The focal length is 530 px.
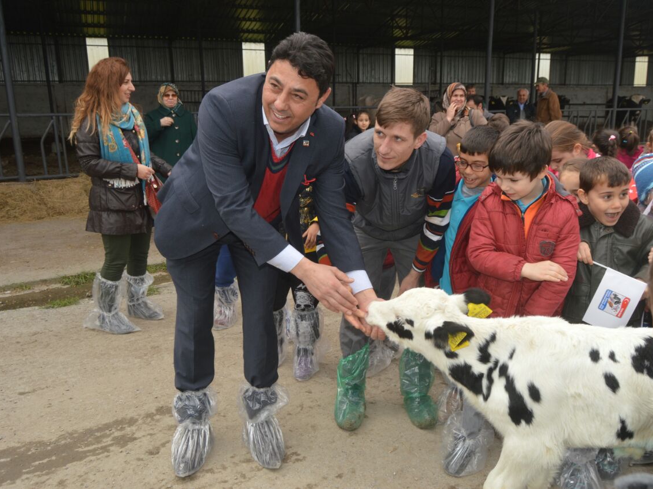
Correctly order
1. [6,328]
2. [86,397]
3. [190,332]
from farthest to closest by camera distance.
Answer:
[6,328], [86,397], [190,332]

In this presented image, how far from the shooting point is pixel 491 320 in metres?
2.40

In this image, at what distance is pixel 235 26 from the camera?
24.2 m

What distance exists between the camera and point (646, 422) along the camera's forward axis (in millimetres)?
2144

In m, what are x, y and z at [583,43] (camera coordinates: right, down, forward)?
(14.74, -11.57, 30.18)

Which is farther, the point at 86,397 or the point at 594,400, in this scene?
the point at 86,397

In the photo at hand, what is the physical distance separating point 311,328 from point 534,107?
13866mm

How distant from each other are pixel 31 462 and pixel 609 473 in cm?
289

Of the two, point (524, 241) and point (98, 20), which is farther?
point (98, 20)

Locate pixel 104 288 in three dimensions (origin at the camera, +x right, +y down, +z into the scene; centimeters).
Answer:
(-175, 35, 421)

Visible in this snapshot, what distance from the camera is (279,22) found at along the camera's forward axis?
78.2ft

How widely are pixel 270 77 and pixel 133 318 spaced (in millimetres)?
2983

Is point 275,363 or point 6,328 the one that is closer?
point 275,363

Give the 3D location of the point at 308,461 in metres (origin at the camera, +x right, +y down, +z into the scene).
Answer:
(-0.09, 1.11, 2.72)

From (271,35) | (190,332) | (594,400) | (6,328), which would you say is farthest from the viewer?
(271,35)

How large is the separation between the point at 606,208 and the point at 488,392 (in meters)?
1.19

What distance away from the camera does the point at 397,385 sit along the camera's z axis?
348cm

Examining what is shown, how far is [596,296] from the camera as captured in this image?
2.65 meters

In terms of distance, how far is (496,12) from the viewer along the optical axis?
74.7 ft

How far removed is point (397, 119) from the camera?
276cm

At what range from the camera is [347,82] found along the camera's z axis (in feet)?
93.7

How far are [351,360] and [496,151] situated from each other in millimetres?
1411

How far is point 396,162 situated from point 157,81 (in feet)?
80.3
